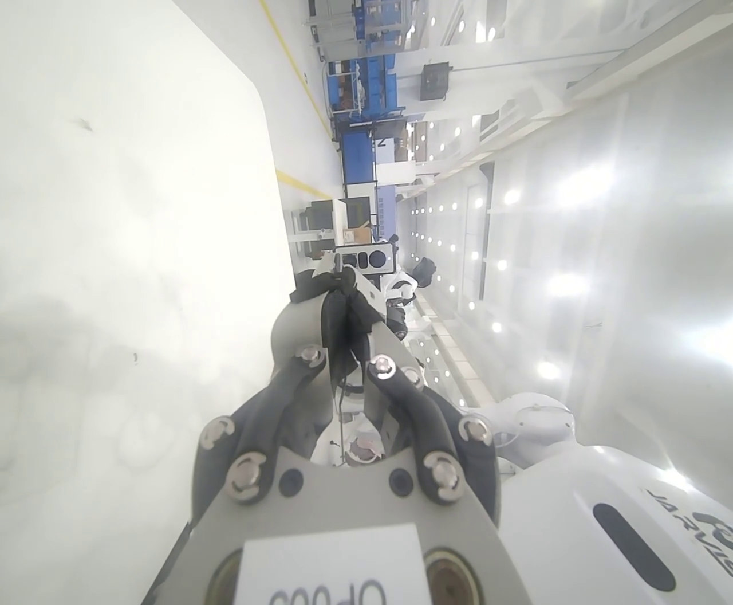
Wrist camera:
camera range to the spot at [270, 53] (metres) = 2.36
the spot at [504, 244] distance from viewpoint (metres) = 5.44
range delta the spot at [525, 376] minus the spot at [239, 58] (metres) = 3.22
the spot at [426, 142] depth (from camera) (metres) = 6.11
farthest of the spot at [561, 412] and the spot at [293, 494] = spot at [561, 412]
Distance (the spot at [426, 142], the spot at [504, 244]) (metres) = 3.05
